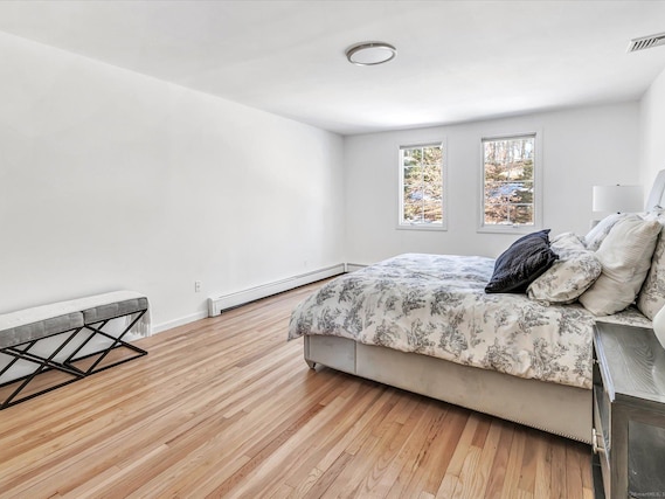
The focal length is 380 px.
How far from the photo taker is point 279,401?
96.5 inches

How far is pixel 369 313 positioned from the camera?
2.55m

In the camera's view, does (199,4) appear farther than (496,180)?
No

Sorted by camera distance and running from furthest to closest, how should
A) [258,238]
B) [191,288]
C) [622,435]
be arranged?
[258,238]
[191,288]
[622,435]

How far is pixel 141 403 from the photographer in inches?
94.8

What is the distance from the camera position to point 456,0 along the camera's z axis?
2304 mm

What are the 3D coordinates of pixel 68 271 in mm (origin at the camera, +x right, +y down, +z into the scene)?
(-2164, 183, 3011)

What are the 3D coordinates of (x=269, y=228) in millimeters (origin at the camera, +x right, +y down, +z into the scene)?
(-875, -287, 5170)

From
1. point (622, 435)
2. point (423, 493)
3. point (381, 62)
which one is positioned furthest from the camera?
point (381, 62)

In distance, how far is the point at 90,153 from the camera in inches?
123

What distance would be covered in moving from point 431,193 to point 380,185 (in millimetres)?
871

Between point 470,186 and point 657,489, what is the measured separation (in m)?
4.97

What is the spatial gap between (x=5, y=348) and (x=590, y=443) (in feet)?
11.2

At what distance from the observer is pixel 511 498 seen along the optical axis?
5.46 feet

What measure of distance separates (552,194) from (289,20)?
4264 mm

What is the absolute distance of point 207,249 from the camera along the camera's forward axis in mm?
4247

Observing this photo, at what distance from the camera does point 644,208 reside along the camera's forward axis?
3.86 metres

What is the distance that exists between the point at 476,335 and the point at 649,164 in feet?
11.2

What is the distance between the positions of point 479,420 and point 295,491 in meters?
1.18

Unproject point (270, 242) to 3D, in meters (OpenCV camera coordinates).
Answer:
(-0.87, -0.10, 5.21)

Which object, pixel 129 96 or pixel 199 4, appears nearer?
pixel 199 4

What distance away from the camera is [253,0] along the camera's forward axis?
2.21m

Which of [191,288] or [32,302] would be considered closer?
[32,302]
